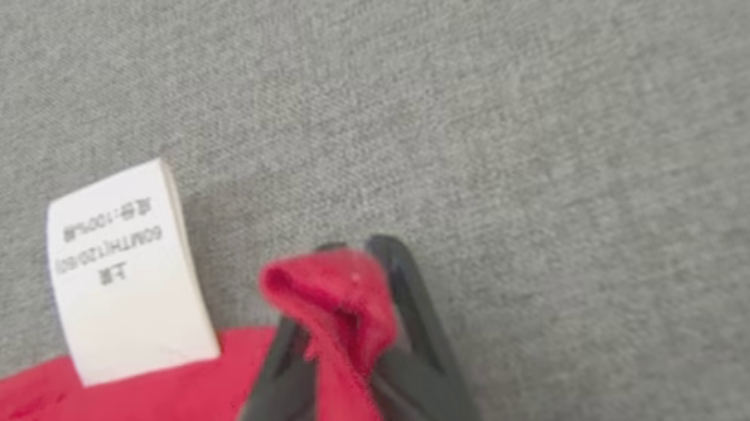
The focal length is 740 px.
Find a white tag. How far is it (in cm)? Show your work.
Location: (126, 271)
Endpoints: (98, 182), (149, 371)
Apparent span = sqrt((149 - 98)^2 + (371 - 182)^2) = 196 px
Real span ≈ 3.0 cm
Distance = focal length * real span / apparent span = 740 * 3.0 / 196 = 11.3 cm
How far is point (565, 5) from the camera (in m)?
0.12
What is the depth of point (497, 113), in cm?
11.2
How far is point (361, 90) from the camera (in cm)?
12.6
